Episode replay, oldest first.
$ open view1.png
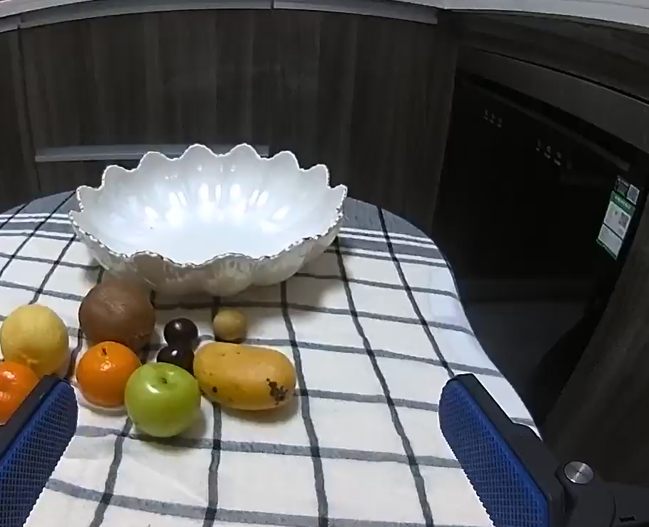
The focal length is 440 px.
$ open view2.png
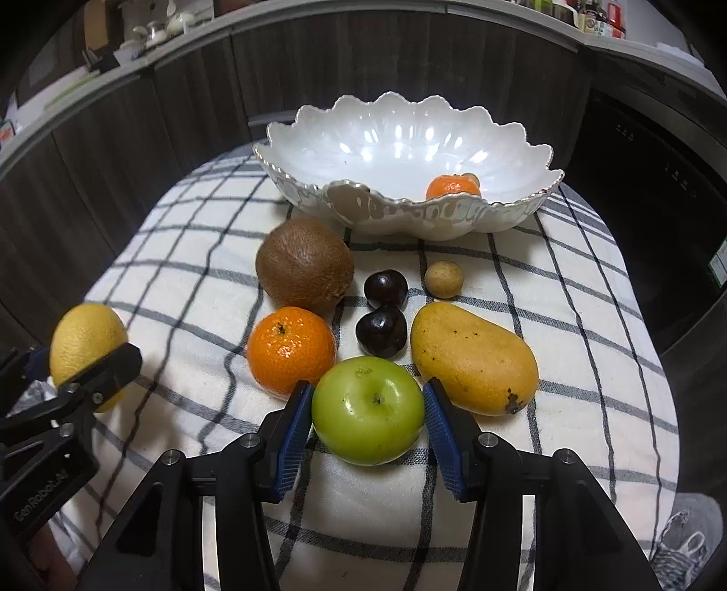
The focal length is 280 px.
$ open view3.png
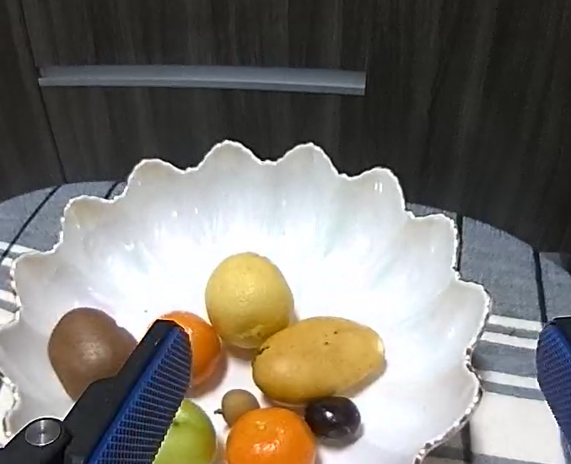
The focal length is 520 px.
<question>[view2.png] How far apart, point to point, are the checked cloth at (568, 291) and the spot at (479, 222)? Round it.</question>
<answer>About 11 cm</answer>
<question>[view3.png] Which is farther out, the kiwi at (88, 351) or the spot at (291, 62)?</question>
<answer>The spot at (291, 62)</answer>
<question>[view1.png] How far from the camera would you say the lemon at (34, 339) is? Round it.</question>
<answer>About 25 cm</answer>
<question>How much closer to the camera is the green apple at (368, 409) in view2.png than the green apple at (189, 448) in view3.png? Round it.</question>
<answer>14 cm</answer>
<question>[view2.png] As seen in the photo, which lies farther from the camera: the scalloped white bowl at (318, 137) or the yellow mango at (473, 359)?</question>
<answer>The scalloped white bowl</answer>
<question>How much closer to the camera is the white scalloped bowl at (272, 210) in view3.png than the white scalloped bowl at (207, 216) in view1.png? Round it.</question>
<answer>14 cm</answer>
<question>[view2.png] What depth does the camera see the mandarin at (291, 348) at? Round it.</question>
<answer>About 13 cm</answer>
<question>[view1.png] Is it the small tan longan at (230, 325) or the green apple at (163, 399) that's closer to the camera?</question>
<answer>The green apple</answer>
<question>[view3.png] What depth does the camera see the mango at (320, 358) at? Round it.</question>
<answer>About 28 cm</answer>
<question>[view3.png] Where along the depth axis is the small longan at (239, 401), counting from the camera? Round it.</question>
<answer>About 27 cm</answer>
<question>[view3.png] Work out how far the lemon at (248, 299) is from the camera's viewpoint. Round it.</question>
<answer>About 29 cm</answer>
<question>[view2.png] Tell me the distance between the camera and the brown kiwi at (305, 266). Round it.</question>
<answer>About 15 cm</answer>
